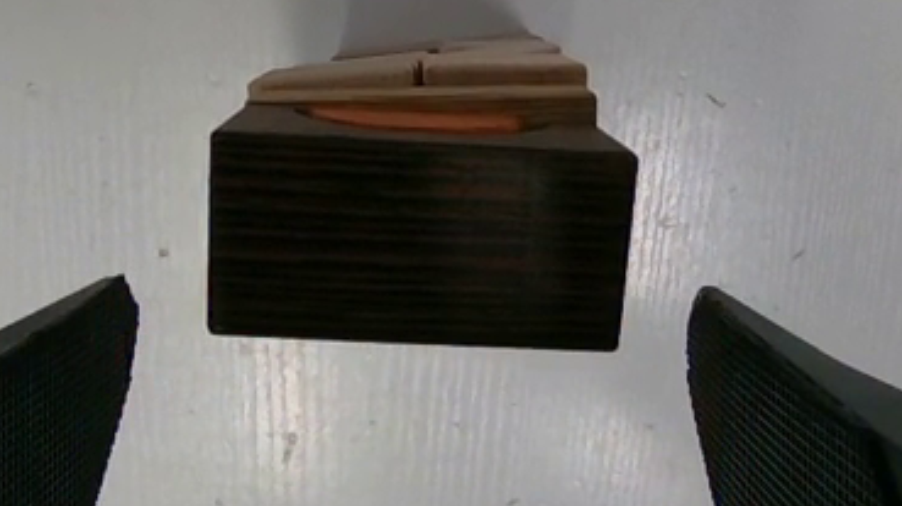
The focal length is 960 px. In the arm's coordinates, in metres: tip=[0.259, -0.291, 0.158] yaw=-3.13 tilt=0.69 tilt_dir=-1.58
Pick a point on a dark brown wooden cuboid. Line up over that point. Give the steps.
Dark brown wooden cuboid: pixel (353, 233)
Spot straight below the gripper: (405, 298)
Gap right in the picture ≈ -0.007 m
Gap up in the picture ≈ 0.013 m
Picture right, in the arm's axes = (cos(yaw), sin(yaw)) = (cos(-3.13), sin(-3.13)) = (-1.000, -0.012)
Picture up, in the arm's axes = (-sin(yaw), cos(yaw)) = (0.012, -1.000)
Move = gap right · picture right + gap up · picture up = -0.007 · (-1.000, -0.012) + 0.013 · (0.012, -1.000) = (0.007, -0.013) m
Goal = tip + move = (0.259, -0.291) + (0.007, -0.013) = (0.266, -0.304) m
Distance to move = √(0.007² + (-0.013)²) = 0.015 m
Already lined up (within 0.02 m)? 0.015 < 0.02, so yes
